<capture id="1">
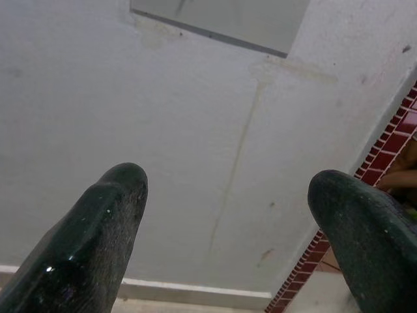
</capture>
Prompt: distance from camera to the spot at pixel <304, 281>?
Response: Around 0.842 meters

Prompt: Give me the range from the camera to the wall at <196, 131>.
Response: Around 0.574 meters

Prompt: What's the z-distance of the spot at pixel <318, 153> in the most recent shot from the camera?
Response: Around 0.627 meters

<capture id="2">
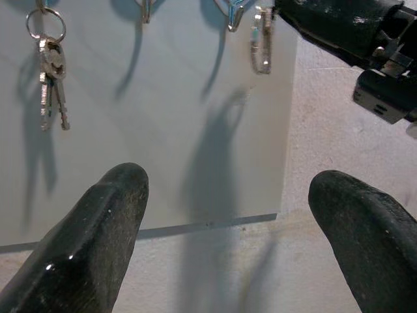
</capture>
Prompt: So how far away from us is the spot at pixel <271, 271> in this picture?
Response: Around 0.278 meters

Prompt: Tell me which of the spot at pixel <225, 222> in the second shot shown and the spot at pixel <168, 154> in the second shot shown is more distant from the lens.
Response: The spot at pixel <225, 222> in the second shot shown

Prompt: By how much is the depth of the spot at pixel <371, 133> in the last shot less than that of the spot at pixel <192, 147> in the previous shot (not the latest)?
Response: 0.326 meters

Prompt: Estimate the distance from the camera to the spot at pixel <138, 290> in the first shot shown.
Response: Around 0.824 meters

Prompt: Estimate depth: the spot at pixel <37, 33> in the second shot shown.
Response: Around 0.162 meters

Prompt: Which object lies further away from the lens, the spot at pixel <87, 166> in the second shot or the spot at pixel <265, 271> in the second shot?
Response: The spot at pixel <265, 271> in the second shot

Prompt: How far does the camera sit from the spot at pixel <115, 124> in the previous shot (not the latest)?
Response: Around 0.550 meters

